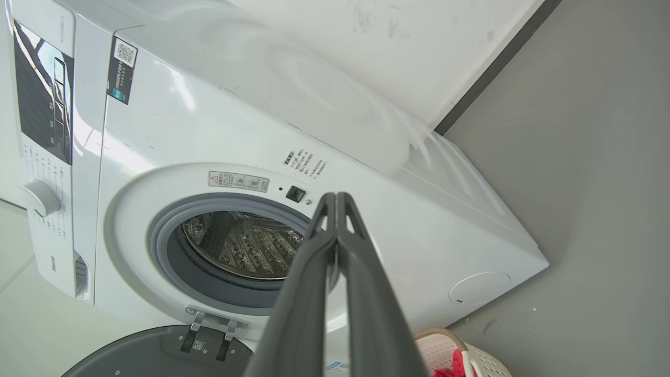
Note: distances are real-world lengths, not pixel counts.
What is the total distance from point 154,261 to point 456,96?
37.83 inches

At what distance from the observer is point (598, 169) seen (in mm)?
470

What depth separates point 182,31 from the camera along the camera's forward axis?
0.321m

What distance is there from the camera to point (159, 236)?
1.400 ft

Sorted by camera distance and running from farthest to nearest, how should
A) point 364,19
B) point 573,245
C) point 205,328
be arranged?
point 364,19, point 205,328, point 573,245

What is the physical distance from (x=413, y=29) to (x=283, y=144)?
69.2 centimetres

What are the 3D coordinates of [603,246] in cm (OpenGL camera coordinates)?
(45.3, -10.3, -41.2)

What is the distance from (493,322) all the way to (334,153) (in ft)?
1.653

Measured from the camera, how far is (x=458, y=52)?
79.9 centimetres

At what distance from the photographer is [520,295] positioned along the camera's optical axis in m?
0.499

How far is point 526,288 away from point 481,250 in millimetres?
178

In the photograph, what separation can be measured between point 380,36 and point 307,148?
0.651 m

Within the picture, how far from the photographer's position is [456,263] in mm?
442

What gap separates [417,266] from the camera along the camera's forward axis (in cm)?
44.4

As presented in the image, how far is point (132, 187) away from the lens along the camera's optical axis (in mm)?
362

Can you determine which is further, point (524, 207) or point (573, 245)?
point (524, 207)

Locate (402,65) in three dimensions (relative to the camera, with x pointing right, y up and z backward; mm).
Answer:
(220, 387, -831)

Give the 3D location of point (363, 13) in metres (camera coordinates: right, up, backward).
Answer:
(0.087, 0.503, -0.750)

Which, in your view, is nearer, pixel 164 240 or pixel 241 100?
pixel 241 100

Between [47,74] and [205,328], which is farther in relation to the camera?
[205,328]

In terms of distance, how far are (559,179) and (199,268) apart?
31.38 inches

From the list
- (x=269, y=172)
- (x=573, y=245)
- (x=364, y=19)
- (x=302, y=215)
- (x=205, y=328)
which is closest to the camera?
(x=269, y=172)

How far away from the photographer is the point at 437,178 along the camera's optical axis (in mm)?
461
